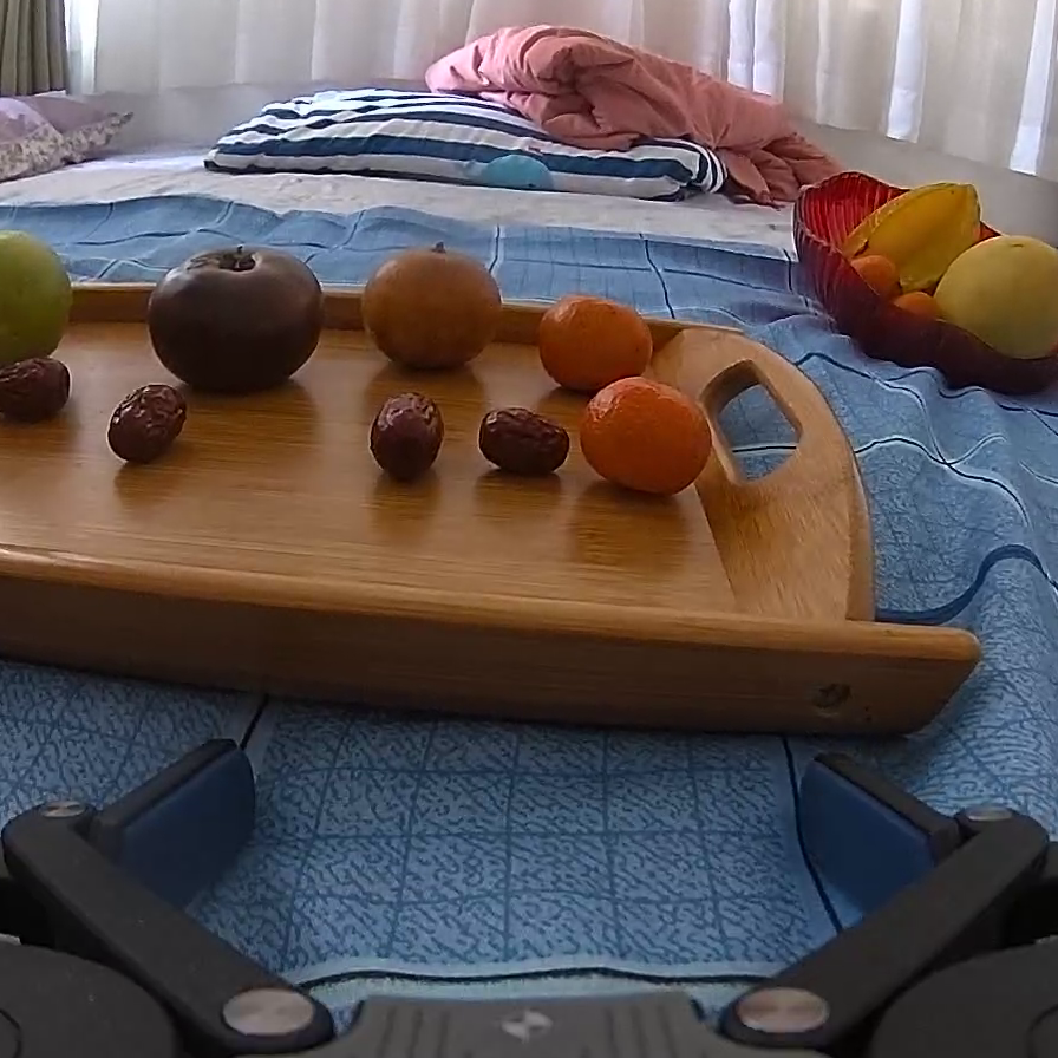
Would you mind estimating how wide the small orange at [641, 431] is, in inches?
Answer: 1.5 in.
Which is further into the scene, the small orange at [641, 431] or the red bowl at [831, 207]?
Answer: The red bowl.
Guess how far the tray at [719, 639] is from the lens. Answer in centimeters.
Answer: 16.1 cm.
